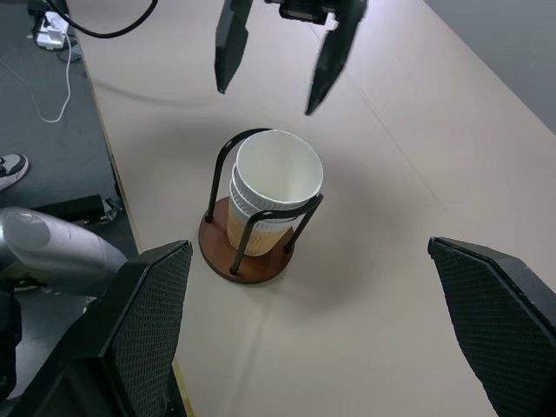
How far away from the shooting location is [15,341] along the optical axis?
1.190ft

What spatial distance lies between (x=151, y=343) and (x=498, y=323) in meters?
0.075

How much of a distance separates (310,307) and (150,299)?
307 mm

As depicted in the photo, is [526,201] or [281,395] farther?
[526,201]

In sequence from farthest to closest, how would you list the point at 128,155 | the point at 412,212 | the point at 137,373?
the point at 412,212, the point at 128,155, the point at 137,373

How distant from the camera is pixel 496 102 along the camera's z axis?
678mm

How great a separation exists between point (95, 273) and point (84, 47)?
0.329 metres

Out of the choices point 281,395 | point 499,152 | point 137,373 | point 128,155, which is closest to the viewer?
point 137,373

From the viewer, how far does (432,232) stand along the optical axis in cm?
46.1

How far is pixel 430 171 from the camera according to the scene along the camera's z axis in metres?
0.520

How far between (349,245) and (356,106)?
0.819 ft

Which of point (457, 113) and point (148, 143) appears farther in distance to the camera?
point (457, 113)

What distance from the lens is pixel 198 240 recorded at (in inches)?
14.32

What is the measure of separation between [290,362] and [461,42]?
0.814m

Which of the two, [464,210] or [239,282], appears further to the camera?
[464,210]

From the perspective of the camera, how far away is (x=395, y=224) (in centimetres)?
44.9

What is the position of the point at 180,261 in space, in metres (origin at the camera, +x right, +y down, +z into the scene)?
(-0.025, 0.014, 0.094)

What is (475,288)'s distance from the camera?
8.1 cm

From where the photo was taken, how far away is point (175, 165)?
40.1 centimetres

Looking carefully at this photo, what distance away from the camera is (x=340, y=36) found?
0.221 meters

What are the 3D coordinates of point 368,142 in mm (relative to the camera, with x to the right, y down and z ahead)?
(143, -99, 511)

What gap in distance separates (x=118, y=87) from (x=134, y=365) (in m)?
0.456

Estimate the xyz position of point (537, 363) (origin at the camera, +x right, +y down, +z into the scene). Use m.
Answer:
(0.049, 0.028, 0.063)
